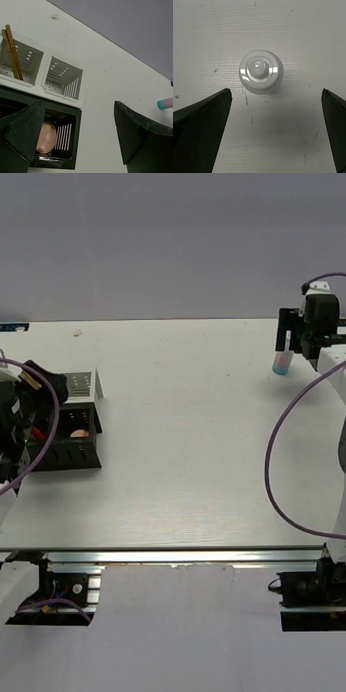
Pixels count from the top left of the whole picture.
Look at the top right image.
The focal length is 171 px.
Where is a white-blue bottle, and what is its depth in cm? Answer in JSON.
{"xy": [261, 72], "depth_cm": 13.9}
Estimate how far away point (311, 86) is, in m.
0.282
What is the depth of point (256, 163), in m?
0.267
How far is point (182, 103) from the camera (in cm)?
27.0
